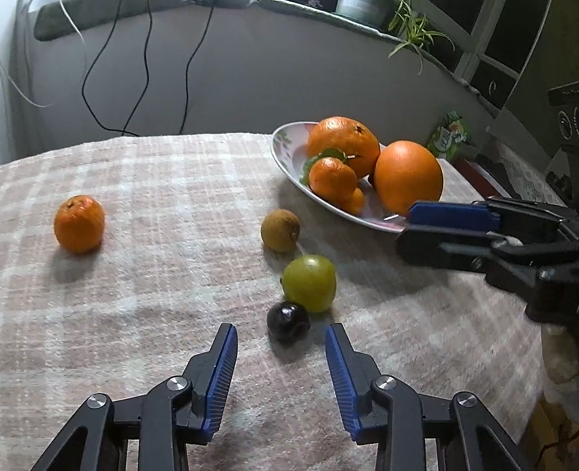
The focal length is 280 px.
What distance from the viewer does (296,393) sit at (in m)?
0.127

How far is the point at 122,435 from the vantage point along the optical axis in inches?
2.16

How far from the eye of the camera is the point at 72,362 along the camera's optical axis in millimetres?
102

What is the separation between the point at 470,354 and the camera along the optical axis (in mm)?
173

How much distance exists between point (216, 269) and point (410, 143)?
0.200 metres

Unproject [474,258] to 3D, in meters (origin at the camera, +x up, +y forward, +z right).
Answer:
(-0.008, 0.097, 0.078)

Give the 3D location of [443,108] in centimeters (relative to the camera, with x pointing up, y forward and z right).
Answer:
(45.5, 78.9, 53.6)

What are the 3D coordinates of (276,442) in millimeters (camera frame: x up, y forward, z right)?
(-99, 106, -6)

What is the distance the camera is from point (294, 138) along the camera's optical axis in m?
0.281

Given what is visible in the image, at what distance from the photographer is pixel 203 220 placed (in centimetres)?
20.1

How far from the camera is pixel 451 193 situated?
0.386m

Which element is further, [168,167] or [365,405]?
[168,167]

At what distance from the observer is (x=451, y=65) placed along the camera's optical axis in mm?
1565

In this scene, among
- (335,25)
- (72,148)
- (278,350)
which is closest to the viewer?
(278,350)

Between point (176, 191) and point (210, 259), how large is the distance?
0.078 meters

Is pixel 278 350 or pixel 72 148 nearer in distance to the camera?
pixel 278 350

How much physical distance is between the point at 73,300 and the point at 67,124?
49.3 centimetres

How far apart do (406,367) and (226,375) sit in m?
0.122

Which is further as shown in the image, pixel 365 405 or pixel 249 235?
pixel 249 235

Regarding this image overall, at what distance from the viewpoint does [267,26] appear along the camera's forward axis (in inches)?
17.56

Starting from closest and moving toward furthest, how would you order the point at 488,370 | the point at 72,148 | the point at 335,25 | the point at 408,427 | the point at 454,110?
the point at 408,427 → the point at 488,370 → the point at 72,148 → the point at 335,25 → the point at 454,110

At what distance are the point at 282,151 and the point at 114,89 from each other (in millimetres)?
410

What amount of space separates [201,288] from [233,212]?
0.248 feet
